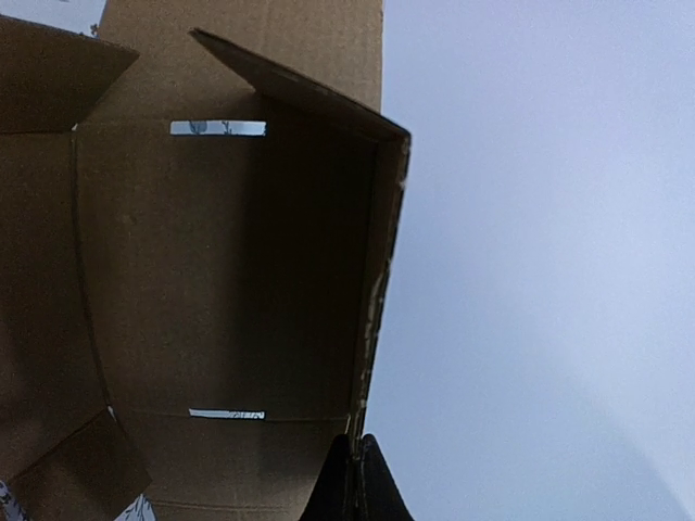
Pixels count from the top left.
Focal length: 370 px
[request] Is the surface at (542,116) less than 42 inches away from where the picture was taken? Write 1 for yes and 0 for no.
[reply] 1
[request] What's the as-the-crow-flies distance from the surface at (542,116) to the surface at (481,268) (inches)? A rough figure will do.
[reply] That's roughly 10 inches.
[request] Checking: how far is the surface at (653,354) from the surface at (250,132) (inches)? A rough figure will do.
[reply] approx 25 inches
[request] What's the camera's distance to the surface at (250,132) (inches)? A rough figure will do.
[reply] Around 4 inches.
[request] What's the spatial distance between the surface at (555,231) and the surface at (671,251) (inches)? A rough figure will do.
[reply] Best guess: 9 inches.
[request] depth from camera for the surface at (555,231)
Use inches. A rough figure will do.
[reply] 18 inches.
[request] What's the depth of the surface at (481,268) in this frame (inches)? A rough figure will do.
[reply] The depth is 19 inches.
